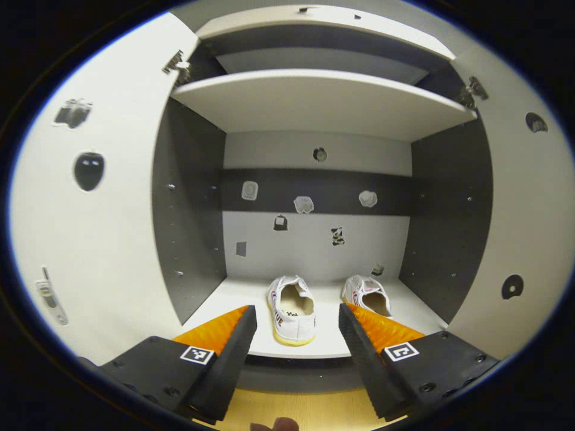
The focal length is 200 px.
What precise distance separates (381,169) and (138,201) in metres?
0.502

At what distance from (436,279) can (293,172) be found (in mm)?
427

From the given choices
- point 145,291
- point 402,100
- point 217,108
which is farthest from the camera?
point 217,108

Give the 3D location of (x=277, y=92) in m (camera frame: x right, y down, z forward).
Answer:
(-0.018, -0.211, 0.233)

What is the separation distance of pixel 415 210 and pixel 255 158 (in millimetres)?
424

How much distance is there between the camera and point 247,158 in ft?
1.481

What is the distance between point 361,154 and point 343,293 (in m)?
0.386

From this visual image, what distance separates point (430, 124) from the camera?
0.830 ft

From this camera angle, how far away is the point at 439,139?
27.3 centimetres

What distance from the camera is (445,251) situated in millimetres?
270

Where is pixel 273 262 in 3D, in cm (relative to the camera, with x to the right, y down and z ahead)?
(-3.8, 14.2, 49.4)

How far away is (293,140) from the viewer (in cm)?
43.7

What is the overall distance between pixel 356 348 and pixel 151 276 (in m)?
0.249

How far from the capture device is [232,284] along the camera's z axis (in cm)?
45.7

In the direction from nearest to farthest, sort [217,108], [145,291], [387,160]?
1. [145,291]
2. [217,108]
3. [387,160]

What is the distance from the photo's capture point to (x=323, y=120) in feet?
1.111

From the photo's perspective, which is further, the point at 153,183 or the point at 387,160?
the point at 387,160

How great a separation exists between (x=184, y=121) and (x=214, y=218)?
257mm

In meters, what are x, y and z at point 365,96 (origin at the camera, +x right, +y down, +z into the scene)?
(0.116, -0.206, 0.219)

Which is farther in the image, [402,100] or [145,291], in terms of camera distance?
[402,100]

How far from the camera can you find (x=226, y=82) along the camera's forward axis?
195 millimetres

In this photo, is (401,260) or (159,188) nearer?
(159,188)

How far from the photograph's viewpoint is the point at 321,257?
0.484 metres
